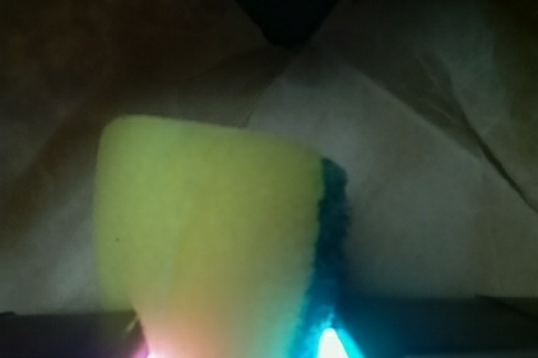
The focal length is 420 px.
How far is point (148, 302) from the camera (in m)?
0.069
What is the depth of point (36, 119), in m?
0.069
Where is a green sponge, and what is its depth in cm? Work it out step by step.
Position in the image: (219, 222)
Edge pixels: (105, 293), (327, 320)
Apparent size = √((327 - 105)² + (320 - 293)²) = 224 px
Real size ≈ 3.8 cm
Distance from the camera = focal length × real size / apparent size = 420 × 3.8 / 224 = 7.1 cm
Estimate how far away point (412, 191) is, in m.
0.071
